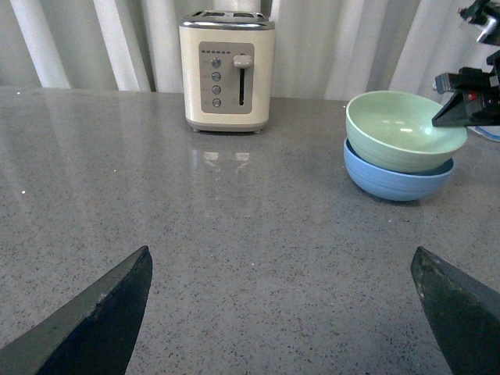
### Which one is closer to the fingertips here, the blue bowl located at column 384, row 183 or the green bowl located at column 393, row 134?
The blue bowl

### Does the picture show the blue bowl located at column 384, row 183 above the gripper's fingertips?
Yes

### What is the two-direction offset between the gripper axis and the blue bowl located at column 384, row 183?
Right by 15.5 cm; down by 11.0 cm

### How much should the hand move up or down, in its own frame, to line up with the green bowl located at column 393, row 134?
Down by 8.4 cm

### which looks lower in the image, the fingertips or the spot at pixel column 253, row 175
The fingertips

